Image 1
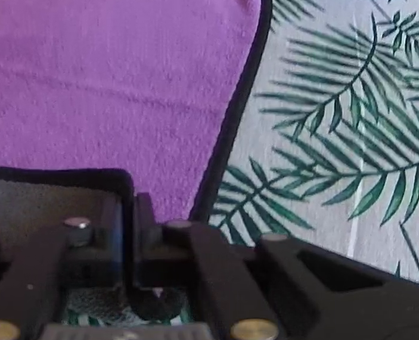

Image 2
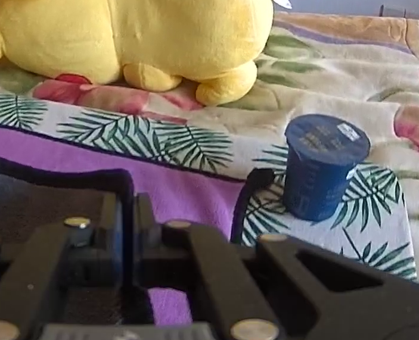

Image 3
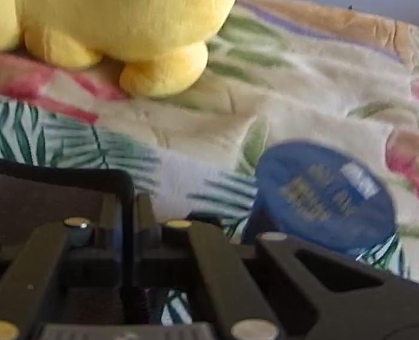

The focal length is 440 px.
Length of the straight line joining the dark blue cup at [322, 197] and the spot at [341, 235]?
2.1 centimeters.

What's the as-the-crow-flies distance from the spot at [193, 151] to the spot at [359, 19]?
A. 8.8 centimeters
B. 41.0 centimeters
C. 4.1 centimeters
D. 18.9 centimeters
B

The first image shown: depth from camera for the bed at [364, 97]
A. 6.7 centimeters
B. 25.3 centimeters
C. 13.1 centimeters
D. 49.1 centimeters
B

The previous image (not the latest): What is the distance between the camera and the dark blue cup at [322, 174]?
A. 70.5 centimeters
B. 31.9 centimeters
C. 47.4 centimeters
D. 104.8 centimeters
B

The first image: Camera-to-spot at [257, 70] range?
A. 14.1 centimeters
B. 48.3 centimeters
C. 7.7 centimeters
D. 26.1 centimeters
D

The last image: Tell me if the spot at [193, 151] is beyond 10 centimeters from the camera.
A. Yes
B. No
A

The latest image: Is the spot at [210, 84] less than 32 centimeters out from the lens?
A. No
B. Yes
A

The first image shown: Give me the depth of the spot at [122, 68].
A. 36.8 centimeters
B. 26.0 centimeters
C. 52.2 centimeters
B

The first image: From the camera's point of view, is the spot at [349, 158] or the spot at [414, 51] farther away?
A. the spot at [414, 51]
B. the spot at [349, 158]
A

